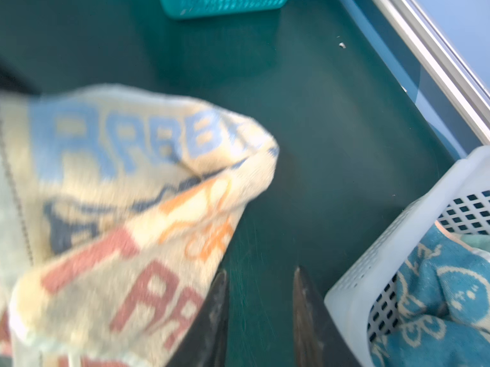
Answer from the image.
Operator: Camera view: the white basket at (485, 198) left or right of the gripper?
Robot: Right, as far as I can tell.
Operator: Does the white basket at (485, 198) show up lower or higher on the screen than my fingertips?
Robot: In the image, the white basket at (485, 198) appears higher than the fingertips.
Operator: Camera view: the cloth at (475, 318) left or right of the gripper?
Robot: Right, as far as I can tell.
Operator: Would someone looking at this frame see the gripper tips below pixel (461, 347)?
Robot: No.
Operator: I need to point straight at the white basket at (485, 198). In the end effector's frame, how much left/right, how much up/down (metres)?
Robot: Go 0.266 metres right and 0.056 metres down.
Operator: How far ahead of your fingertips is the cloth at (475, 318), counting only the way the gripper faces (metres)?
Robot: Approx. 0.048 metres.
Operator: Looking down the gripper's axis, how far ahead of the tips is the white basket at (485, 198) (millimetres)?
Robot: Roughly 133 millimetres.
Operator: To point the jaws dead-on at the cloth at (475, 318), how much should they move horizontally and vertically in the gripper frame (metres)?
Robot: Move 0.200 metres right and 0.115 metres down.
